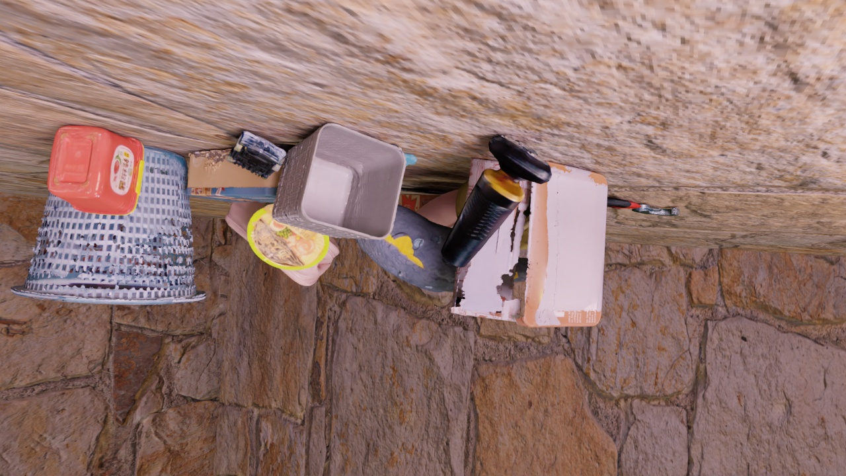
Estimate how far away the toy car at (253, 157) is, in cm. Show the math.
Edge pixels: (235, 144), (280, 167)
True span ~ 5.2 cm
Span in pixels = sqrt((280 - 235)**2 + (167 - 144)**2) = 51 px
Focal length ~ 610 px
Distance from the camera = focal length * true span / span in pixels = 610 * 5.2 / 51 = 62.2 cm
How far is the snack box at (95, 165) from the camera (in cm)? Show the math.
Edge pixels: (48, 168), (143, 168)
True span ~ 10.5 cm
Span in pixels = 143 - 48 = 95 px
Distance from the camera = focal length * true span / span in pixels = 610 * 10.5 / 95 = 67.4 cm
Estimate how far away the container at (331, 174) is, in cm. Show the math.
Edge pixels: (284, 165), (398, 198)
True span ~ 11.6 cm
Span in pixels = sqrt((398 - 284)**2 + (198 - 165)**2) = 119 px
Distance from the camera = focal length * true span / span in pixels = 610 * 11.6 / 119 = 59.5 cm
